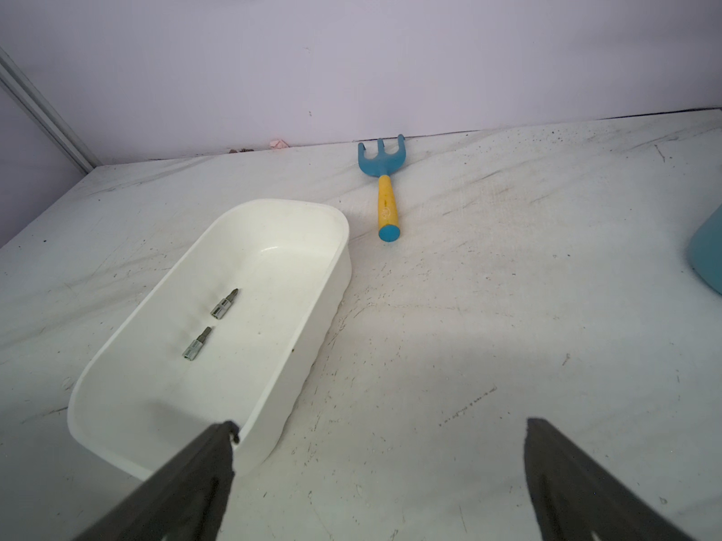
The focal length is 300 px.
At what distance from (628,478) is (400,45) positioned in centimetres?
48.2

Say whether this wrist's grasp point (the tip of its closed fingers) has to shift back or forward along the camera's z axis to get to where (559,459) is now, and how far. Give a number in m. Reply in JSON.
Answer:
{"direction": "back", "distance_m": 0.020}

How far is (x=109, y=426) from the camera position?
9.69 inches

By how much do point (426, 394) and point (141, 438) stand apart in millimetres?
239

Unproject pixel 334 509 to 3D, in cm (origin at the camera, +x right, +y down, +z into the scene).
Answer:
(-1.8, 15.5, 21.5)

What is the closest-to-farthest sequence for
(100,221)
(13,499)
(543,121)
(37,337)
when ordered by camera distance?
(13,499)
(37,337)
(543,121)
(100,221)

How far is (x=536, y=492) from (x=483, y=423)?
0.506 ft

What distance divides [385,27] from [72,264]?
550mm

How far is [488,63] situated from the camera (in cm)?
40.3

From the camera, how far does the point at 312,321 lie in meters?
0.246

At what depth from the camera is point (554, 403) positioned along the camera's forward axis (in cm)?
22.4

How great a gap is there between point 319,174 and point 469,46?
267mm

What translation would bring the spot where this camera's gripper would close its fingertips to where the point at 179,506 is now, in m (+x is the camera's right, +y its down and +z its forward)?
(-0.047, 0.003, -0.022)

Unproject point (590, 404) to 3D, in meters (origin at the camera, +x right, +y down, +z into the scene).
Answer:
(0.171, 0.092, 0.219)

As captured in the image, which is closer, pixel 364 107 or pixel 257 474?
pixel 257 474

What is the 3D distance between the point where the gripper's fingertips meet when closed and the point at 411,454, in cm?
15.4

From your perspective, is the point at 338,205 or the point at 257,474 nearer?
the point at 257,474

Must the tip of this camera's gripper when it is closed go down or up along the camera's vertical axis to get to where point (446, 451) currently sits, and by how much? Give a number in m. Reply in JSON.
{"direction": "down", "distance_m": 0.075}

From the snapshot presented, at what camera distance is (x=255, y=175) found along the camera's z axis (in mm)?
524

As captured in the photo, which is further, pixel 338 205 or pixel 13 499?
pixel 338 205

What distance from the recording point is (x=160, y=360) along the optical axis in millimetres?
302

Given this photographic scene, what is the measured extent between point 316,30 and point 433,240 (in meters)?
0.321

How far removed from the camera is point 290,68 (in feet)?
1.512

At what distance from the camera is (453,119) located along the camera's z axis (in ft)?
1.529

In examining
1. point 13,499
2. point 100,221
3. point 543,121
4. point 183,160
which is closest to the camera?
point 13,499

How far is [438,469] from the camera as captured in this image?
0.216 meters

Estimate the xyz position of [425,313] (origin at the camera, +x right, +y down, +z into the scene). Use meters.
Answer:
(0.064, 0.039, 0.294)
